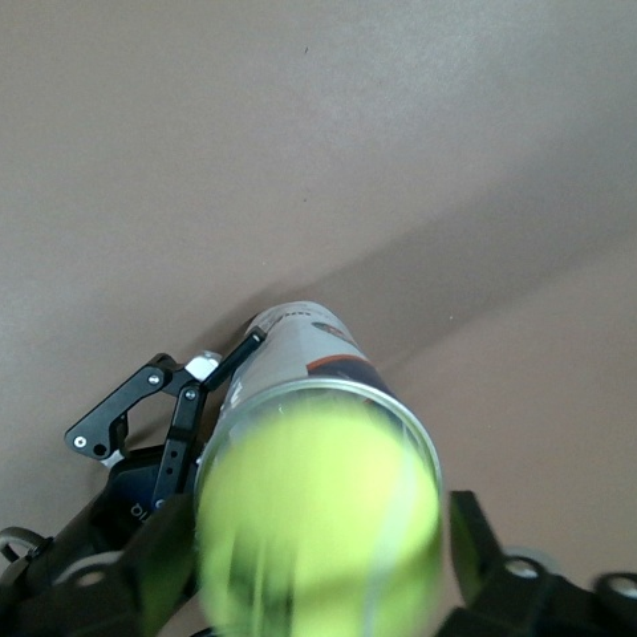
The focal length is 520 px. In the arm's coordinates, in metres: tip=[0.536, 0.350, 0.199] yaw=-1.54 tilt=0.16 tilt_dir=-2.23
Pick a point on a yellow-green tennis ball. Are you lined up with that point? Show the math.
Yellow-green tennis ball: at (319, 530)
Where the gripper would land: (322, 507)
Error right in the picture ≈ -0.003 m
Error up in the picture ≈ 0.015 m (measured in the arm's xy plane; from this camera angle, the point appears below the landing spot)
Picture right, in the arm's axes = (cos(yaw), sin(yaw)) = (cos(-1.54), sin(-1.54)) = (0.031, -1.000)
Picture up, in the arm's axes = (-sin(yaw), cos(yaw)) = (1.000, 0.031)
Move = error right * picture right + error up * picture up = -0.003 * (0.031, -1.000) + 0.015 * (1.000, 0.031) = (0.015, 0.003) m
Goal = tip + move = (0.536, 0.350) + (0.015, 0.003) = (0.551, 0.353) m
Length of the move = sqrt(0.015^2 + 0.003^2) = 0.015 m
Lined up (within 0.02 m)? 0.015 < 0.02, so yes
